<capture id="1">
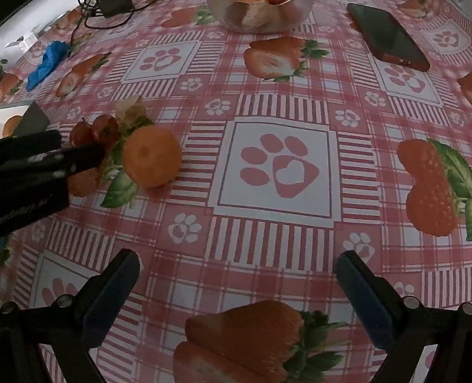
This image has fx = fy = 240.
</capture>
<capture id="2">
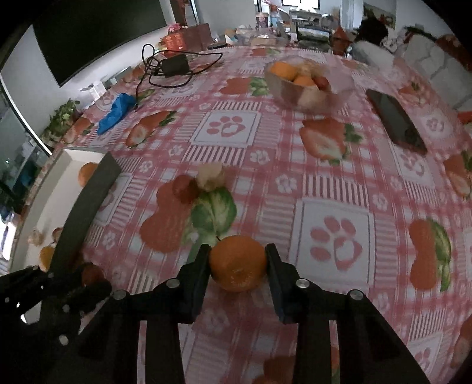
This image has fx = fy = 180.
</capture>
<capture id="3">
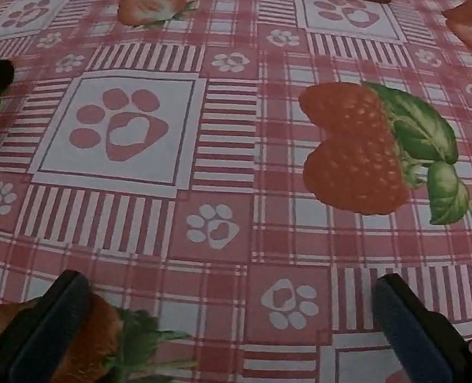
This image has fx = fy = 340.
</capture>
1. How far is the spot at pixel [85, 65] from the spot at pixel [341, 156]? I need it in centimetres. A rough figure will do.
15 cm.
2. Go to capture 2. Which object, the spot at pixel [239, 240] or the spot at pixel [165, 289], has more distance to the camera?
The spot at pixel [239, 240].
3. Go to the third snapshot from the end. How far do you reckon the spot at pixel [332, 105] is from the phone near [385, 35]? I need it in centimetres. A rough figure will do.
16 cm.
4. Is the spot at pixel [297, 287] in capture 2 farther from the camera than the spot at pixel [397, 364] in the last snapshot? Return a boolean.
False
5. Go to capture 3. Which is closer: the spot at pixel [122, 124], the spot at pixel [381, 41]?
The spot at pixel [122, 124].
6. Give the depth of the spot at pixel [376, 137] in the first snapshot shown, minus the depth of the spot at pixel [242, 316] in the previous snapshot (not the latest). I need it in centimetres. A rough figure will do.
3 cm.
